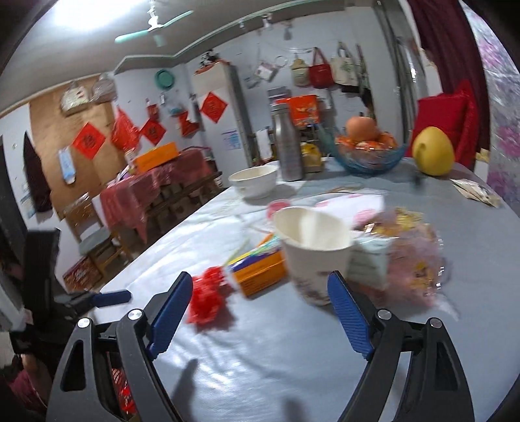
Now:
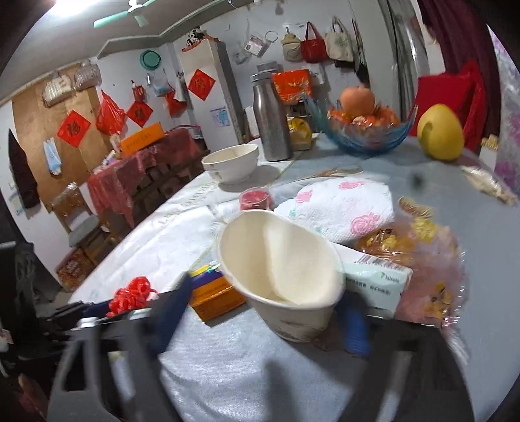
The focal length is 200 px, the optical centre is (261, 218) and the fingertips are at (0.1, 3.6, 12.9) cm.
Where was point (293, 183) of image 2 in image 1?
[309, 198]
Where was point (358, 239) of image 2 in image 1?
[359, 226]
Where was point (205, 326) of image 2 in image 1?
[247, 299]
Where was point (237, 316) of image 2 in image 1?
[274, 290]
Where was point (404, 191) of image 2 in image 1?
[400, 202]
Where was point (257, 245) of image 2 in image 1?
[294, 230]
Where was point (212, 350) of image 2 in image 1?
[253, 316]
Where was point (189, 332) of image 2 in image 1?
[235, 304]
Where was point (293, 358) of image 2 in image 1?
[318, 317]
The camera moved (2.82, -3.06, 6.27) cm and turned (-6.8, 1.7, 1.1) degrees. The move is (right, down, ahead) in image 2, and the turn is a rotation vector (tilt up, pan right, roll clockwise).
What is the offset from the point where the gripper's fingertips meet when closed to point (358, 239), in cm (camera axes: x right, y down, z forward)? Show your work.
Same point in image 1: (359, 226)
Lens distortion: small
With the camera's turn undone = (359, 226) rotated by (6.8, -1.7, -1.1) degrees = (352, 200)
Shift in y = 200 - 239 = -39 px
Pixels from centre = 200 - 218 = -18 px
Depth = (focal length * move down - pixels from centre * move ahead) / shift = (200 * (-3.06) - (-18) * 6.27) / (-39) = (-612 - (-112.86)) / (-39) = -499.14 / (-39) = 12.8 cm
Right of the camera ≈ 6.8 cm
Down from the camera ≈ 1.4 cm
From the fingertips = (right, down, depth) - fingertips = (6.8, 1.4, 12.8) - (0.1, 3.6, 12.9) = (6.7, -2.2, -0.1) cm
Between the fingers? no
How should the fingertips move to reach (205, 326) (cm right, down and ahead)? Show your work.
Same point in image 1: (247, 299)
Lens distortion: too large to triangulate
Depth by eye ≈ 15.5 cm
Right of the camera ≈ -5.0 cm
Down from the camera ≈ 9.7 cm
From the fingertips = (right, down, depth) - fingertips = (-5.0, 9.7, 15.5) - (0.1, 3.6, 12.9) = (-5.1, 6.1, 2.6) cm
Between the fingers? no
